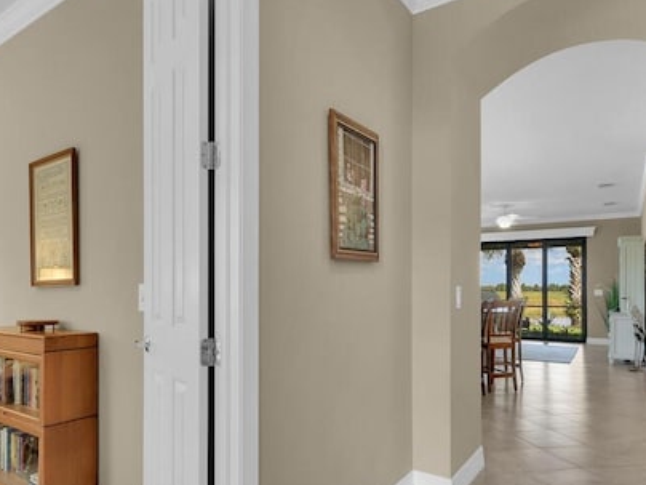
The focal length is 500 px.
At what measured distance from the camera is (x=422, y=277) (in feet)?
9.45

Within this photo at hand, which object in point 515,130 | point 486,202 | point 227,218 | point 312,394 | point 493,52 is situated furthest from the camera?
point 486,202

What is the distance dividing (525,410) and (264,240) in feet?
14.0

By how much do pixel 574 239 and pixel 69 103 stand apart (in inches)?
454

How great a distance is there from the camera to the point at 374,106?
258 cm

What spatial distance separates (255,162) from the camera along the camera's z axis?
65.2 inches

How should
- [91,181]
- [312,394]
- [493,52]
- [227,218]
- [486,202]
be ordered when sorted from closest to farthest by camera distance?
[227,218], [312,394], [91,181], [493,52], [486,202]

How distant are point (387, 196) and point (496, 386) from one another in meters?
4.62

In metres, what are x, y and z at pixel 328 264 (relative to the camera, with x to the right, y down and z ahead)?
(0.02, 0.10, 2.11)

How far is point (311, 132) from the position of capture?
6.74ft

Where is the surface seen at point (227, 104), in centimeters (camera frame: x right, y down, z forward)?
(-31, -43, 162)

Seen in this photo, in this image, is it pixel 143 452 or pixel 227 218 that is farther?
pixel 143 452

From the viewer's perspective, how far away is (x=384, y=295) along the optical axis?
8.51ft

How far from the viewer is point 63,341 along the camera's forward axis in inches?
86.2

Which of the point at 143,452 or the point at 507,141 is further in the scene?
the point at 507,141

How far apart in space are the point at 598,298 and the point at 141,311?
37.7 feet

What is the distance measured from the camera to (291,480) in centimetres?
178

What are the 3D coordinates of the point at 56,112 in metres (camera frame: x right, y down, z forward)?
(-1.49, -0.72, 2.72)

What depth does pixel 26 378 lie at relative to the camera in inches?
90.1

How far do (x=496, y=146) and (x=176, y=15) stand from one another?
486cm

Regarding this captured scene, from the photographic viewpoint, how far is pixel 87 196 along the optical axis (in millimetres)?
2500

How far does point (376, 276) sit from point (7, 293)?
90.6 inches

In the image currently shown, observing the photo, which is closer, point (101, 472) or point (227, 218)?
point (227, 218)
